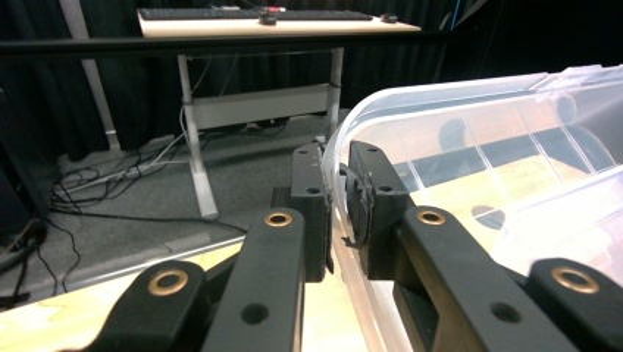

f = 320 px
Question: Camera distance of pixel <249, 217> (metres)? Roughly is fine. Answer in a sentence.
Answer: Seen from the camera, pixel <249, 217> lies at a depth of 1.4 m.

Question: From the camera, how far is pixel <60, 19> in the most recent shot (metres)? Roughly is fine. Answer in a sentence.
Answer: The camera's distance to pixel <60, 19> in the most recent shot comes out to 1.4 m.

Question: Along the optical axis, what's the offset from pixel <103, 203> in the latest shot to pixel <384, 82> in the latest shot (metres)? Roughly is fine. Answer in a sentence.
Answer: Along the viewing axis, pixel <384, 82> in the latest shot lies beyond pixel <103, 203> in the latest shot by 1.0 m.

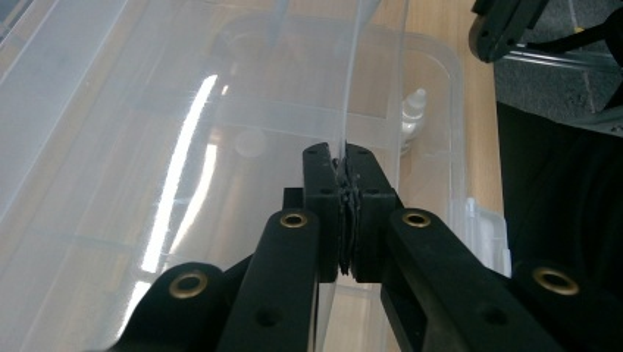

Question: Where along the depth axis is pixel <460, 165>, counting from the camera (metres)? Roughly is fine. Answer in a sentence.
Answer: The range from the camera to pixel <460, 165> is 0.2 m.

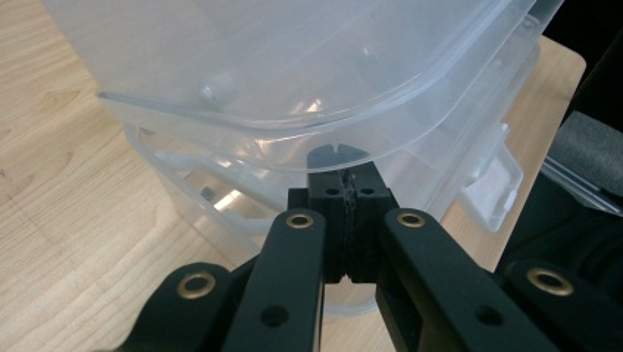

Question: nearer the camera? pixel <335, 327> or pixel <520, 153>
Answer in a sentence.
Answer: For pixel <335, 327> versus pixel <520, 153>, closer to the camera is pixel <335, 327>.

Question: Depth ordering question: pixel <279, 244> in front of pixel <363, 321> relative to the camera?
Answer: yes

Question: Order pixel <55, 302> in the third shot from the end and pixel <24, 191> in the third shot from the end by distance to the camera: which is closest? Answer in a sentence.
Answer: Out of pixel <55, 302> in the third shot from the end and pixel <24, 191> in the third shot from the end, closest to the camera is pixel <55, 302> in the third shot from the end.

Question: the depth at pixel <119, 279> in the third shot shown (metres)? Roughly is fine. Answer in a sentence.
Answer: Pixel <119, 279> in the third shot shown sits 0.2 m from the camera.

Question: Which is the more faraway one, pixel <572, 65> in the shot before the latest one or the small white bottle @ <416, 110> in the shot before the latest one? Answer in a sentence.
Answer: Comparing the small white bottle @ <416, 110> in the shot before the latest one and pixel <572, 65> in the shot before the latest one, the more distant object is pixel <572, 65> in the shot before the latest one.

